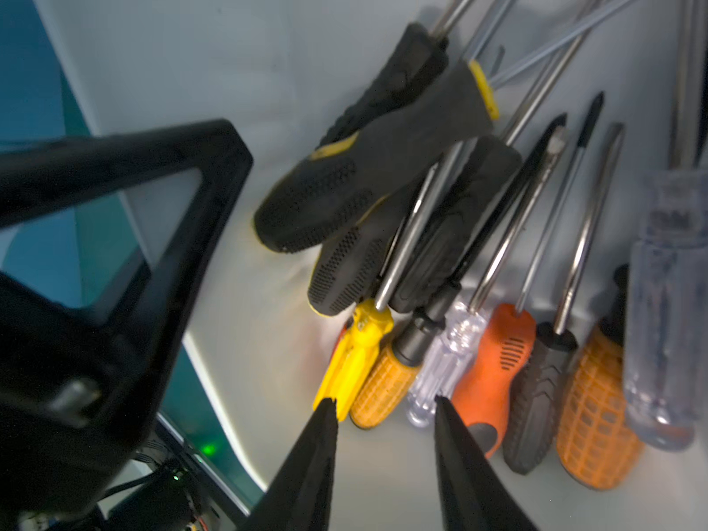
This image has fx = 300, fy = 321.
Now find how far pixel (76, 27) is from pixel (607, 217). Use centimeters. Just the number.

15.0

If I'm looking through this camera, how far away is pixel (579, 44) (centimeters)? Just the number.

8.1

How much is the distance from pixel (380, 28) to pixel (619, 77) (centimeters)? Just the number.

7.6

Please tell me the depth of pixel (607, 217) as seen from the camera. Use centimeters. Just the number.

9.6

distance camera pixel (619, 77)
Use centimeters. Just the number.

8.1

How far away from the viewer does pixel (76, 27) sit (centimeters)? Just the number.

6.4

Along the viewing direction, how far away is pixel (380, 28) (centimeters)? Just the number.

10.0

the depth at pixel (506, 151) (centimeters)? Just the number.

9.3

